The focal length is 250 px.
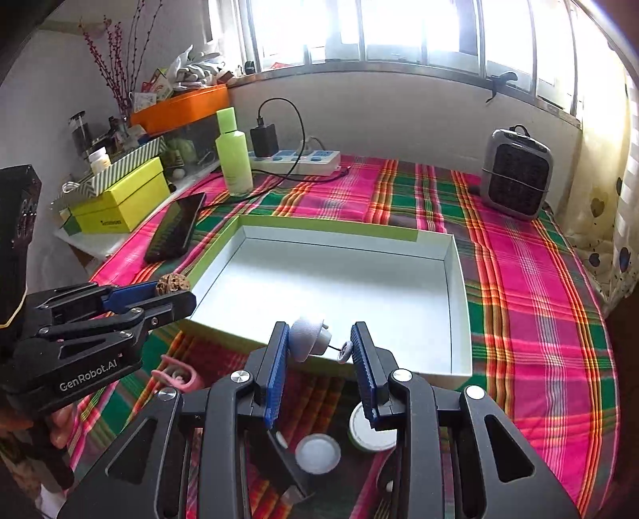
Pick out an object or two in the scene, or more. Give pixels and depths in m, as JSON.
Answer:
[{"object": "white cap", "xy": [318, 453], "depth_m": 0.116}, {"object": "green-and-white lid", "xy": [362, 433], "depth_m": 0.112}, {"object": "metal pin", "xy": [308, 341], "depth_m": 0.103}]

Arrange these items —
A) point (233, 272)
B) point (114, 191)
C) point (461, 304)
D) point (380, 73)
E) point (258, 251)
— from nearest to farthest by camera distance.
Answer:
1. point (461, 304)
2. point (233, 272)
3. point (258, 251)
4. point (114, 191)
5. point (380, 73)

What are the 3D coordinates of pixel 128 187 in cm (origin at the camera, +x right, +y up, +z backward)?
(-35.3, 15.2, -34.2)

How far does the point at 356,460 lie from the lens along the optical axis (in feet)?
0.402

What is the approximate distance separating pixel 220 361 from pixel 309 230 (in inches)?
6.30

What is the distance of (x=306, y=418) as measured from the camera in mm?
147

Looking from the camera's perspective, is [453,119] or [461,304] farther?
[453,119]

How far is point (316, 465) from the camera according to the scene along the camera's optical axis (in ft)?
0.364

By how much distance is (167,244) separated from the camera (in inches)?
11.83

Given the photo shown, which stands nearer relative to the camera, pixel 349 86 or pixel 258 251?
pixel 258 251

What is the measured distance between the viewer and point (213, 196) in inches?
16.06

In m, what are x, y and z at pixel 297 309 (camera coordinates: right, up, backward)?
(-0.017, -0.037, -0.216)

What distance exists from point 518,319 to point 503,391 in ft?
0.263

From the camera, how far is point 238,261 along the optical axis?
0.269m

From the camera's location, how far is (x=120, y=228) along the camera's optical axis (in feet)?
1.204

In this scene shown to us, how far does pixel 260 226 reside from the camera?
0.278m

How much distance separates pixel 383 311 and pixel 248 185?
1.026 feet

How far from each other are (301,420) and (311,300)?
0.107 metres
